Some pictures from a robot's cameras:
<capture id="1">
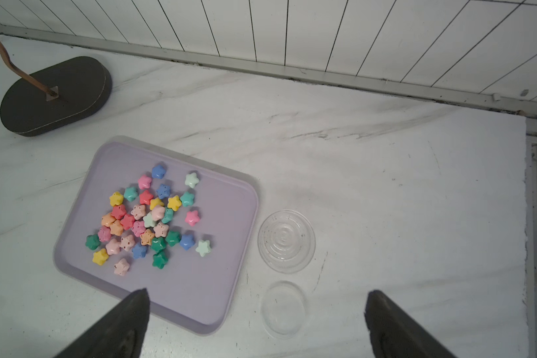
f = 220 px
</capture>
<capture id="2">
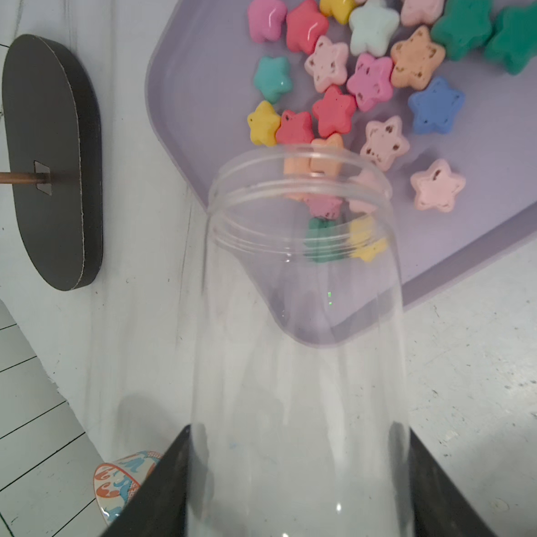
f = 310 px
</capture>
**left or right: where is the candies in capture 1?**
left

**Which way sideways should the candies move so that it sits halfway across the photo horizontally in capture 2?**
left

